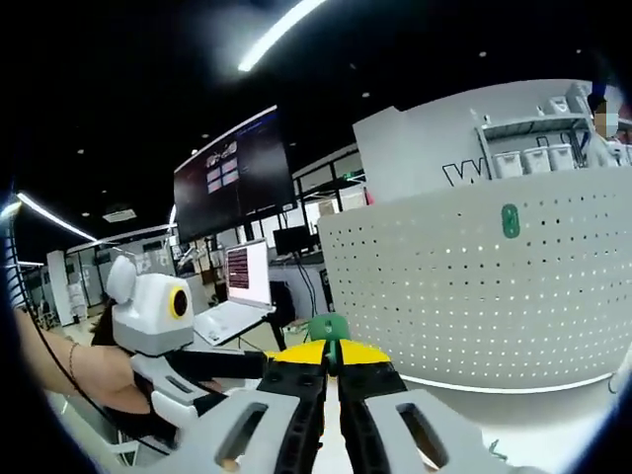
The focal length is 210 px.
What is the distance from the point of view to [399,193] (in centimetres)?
262.7

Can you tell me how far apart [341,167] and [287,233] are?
198.6 centimetres

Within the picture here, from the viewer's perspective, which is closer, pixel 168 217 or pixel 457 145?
pixel 457 145

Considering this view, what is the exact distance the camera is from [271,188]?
0.581 metres

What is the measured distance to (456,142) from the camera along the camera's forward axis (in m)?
2.059

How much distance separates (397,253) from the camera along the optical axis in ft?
1.109

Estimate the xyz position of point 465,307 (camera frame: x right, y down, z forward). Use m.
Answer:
(0.214, 0.101, 0.264)

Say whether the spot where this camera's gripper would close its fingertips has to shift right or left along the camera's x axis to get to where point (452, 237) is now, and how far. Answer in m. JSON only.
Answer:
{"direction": "right", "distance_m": 0.169}

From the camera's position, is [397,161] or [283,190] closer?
[283,190]

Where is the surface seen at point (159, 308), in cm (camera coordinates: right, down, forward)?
(-12.6, 4.9, 11.2)

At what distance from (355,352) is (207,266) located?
4746mm

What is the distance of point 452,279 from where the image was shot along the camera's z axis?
276mm

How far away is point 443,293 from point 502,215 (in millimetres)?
151

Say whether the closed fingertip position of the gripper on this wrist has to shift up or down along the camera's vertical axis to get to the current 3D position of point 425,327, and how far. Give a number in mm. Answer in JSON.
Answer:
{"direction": "down", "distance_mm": 94}

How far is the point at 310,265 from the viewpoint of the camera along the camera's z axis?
248.9cm

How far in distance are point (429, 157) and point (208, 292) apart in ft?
15.211

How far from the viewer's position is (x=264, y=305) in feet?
2.233

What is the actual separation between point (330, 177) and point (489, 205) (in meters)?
4.235

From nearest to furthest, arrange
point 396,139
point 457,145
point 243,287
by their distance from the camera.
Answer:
point 243,287 < point 457,145 < point 396,139

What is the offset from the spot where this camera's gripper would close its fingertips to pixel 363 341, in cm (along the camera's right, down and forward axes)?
(6.8, 16.6, 30.3)

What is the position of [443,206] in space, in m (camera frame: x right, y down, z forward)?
(0.167, -0.052, 0.268)

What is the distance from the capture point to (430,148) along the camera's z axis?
2290 mm

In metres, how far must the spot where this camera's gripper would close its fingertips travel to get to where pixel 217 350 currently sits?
0.136

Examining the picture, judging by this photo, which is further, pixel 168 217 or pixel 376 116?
pixel 168 217

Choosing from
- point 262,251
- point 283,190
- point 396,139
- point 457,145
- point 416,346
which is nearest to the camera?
point 416,346

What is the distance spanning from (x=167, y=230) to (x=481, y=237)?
6.279 m

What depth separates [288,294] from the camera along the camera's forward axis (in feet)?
8.616
